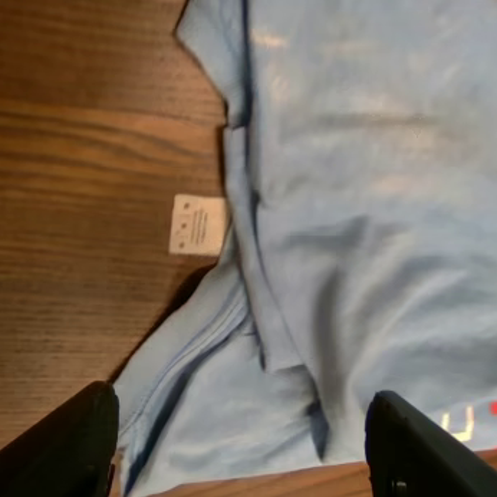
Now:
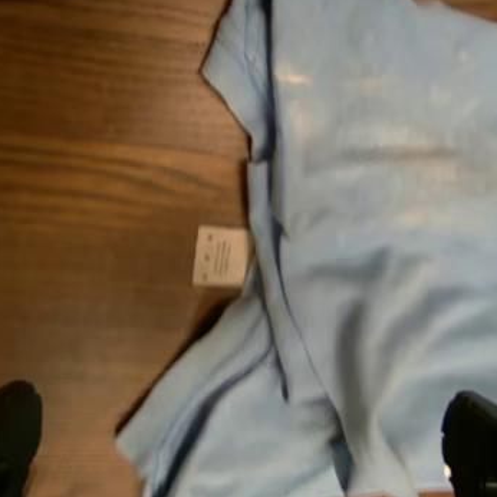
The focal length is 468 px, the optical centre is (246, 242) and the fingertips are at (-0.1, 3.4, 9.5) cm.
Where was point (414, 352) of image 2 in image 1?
[390, 321]
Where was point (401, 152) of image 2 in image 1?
[379, 120]
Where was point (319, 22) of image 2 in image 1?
out of view
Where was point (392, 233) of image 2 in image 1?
[369, 202]
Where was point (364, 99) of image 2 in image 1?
[341, 64]
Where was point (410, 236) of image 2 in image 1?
[387, 205]
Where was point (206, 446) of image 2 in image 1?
[184, 415]
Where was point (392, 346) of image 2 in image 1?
[368, 315]
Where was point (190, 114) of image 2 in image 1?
[165, 77]
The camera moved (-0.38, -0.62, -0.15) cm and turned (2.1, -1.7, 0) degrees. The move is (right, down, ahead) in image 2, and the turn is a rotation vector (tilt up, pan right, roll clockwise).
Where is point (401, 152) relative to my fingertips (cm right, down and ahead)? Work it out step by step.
Match in image 1: (379, 120)
Lens distortion: small
Corrected for the turn = (379, 120) rotated by (-2.1, 1.7, 0) degrees = (393, 137)
Disparity in y = 137 − 152 = -15 px
Pixels from centre = 137 − 242 = -105 px
Depth = (focal length × move down − pixels from centre × move ahead) ÷ disparity = (468 × (-0.62) − (-105) × (-0.15)) ÷ (-15) = (-290.16 − 15.75) ÷ (-15) = -305.91 ÷ (-15) = 20.4 cm
Right of the camera = (x − centre x) × depth ÷ focal length = (401 − 246) × 20.4 ÷ 468 = 6.8 cm
Down from the camera = (y − centre y) × depth ÷ focal length = (152 − 242) × 20.4 ÷ 468 = -3.9 cm
Offset = (right, down, depth) − fingertips = (6.8, -3.9, 20.4) − (-0.1, 3.4, 9.5) = (6.9, -7.3, 10.9) cm
Between the fingers? no
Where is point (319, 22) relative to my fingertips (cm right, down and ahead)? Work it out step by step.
Match in image 1: out of view, so can't triangulate
Depth by eye ≈ 17.9 cm
Right of the camera = (x − centre x) × depth ÷ focal length = (319 − 246) × 17.9 ÷ 468 = 2.8 cm
Down from the camera = (y − centre y) × depth ÷ focal length = (22 − 242) × 17.9 ÷ 468 = -8.4 cm
Offset = (right, down, depth) − fingertips = (2.8, -8.4, 17.9) − (-0.1, 3.4, 9.5) = (2.9, -11.8, 8.4) cm
Between the fingers? no
